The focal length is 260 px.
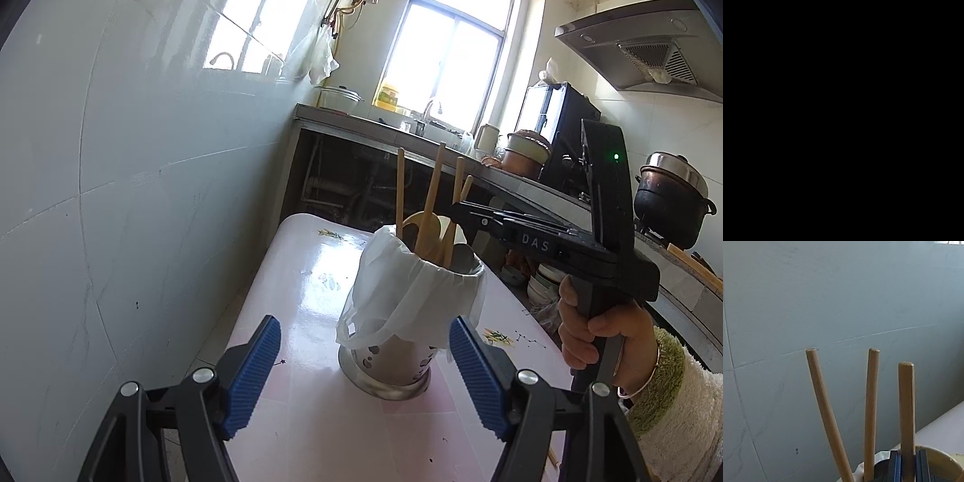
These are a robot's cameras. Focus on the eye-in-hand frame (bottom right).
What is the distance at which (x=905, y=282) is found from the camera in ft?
2.093

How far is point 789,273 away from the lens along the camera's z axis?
0.479 metres

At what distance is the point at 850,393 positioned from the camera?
0.647 metres

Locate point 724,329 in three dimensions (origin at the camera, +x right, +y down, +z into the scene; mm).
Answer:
(-220, -62, 442)

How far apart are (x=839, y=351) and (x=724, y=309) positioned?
0.902 ft

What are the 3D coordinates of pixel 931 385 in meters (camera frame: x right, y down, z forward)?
(0.289, 0.076, 0.828)

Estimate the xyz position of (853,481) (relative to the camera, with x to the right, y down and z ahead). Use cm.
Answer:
(0.3, 6.7, 13.7)

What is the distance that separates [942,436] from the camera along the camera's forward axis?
0.438 metres

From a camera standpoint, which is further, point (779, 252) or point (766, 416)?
point (766, 416)

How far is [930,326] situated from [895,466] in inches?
27.14

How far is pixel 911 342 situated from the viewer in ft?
2.346

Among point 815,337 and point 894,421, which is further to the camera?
point 894,421

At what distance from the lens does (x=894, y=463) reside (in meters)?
0.106

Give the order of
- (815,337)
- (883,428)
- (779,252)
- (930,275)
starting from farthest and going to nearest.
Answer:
(883,428), (930,275), (815,337), (779,252)

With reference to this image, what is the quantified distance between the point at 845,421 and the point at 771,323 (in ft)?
1.047

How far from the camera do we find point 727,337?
1.474 feet

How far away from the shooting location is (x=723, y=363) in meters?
0.457

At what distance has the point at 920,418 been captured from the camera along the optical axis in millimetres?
852

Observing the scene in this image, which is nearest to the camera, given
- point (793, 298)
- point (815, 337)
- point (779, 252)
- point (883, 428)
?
point (779, 252)

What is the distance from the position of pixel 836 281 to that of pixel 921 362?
1.257ft

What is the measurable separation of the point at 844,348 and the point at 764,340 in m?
0.189

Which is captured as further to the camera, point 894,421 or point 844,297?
point 894,421

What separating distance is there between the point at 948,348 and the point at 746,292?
2.142ft
